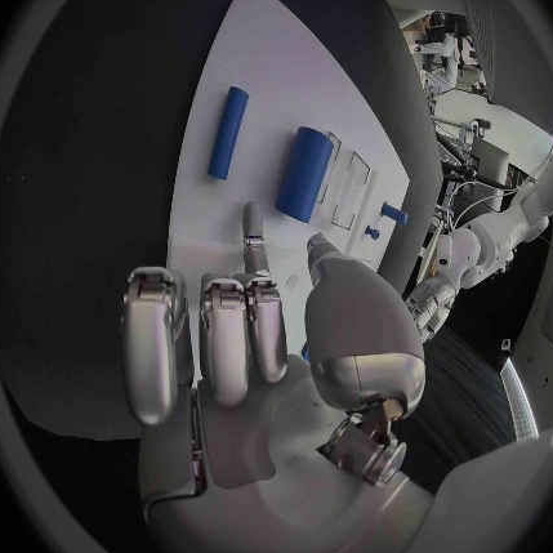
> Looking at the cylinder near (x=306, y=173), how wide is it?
3.1 centimeters
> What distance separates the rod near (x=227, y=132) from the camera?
9.8 centimeters
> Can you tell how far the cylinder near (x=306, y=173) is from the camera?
12.7 centimeters
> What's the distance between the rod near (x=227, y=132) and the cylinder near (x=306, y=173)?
6.2 centimeters
